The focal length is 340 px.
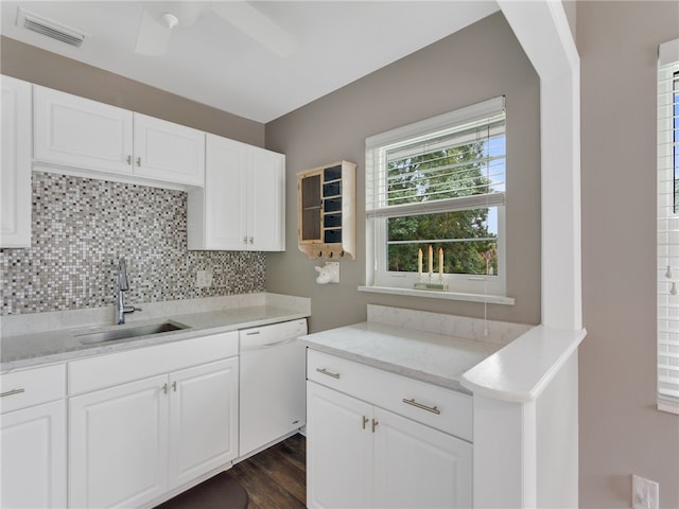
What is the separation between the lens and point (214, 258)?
2.71 meters

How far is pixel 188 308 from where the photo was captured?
2525 mm

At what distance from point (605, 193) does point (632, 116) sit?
1.02 ft

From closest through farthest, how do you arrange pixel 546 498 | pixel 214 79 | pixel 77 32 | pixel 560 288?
pixel 546 498 < pixel 560 288 < pixel 77 32 < pixel 214 79

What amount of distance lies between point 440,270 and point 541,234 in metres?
0.55

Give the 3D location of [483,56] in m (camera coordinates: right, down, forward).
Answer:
(0.74, -1.02, 1.72)

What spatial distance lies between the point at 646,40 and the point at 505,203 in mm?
778

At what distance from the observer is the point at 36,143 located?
1.68m

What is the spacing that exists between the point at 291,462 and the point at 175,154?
2.16 metres

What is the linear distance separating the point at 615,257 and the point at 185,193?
103 inches

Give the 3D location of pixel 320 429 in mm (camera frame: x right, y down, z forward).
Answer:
(-90, 851, 1627)

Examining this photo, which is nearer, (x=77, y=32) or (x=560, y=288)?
(x=560, y=288)

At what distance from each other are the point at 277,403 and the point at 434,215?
5.43 ft

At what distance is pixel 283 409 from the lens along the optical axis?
2.38m

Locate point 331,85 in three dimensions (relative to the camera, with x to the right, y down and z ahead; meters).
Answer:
(-0.06, -1.20, 2.38)

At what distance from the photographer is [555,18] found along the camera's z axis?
1.11 meters

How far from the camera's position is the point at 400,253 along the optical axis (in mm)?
2170

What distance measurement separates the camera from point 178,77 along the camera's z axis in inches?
89.0

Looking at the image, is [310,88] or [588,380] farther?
[310,88]

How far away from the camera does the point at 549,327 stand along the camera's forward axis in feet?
4.80

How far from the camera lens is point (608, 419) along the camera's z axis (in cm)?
139

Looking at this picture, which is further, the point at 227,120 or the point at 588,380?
the point at 227,120

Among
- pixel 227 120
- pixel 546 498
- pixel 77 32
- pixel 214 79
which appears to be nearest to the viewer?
pixel 546 498
